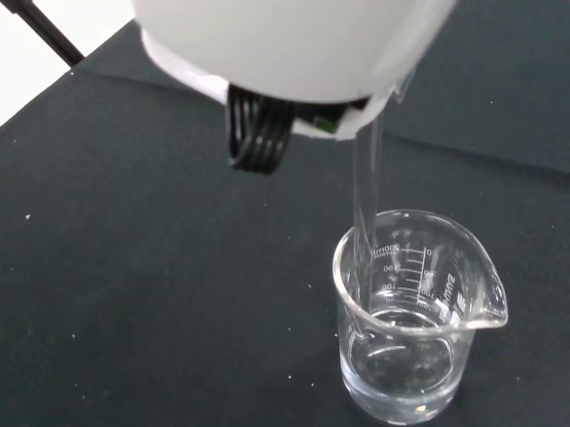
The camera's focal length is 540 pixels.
Q1. Say the depth of pixel 108,410. Roughly is fine.
A1. 304 millimeters

Q2. Say the depth of pixel 134,220. Roughly is fine.
A2. 399 millimeters

Q3. Say the depth of pixel 49,230. Roughly is fine.
A3. 399 millimeters

Q4. Say the depth of pixel 54,261. Roughly is fine.
A4. 380 millimeters

Q5. Say the depth of pixel 166,107. Roughly is fine.
A5. 487 millimeters

Q6. Say the depth of pixel 90,21. Roughly is fine.
A6. 607 millimeters

Q7. i need the depth for pixel 42,308
Roughly is fine.
A7. 354 millimeters

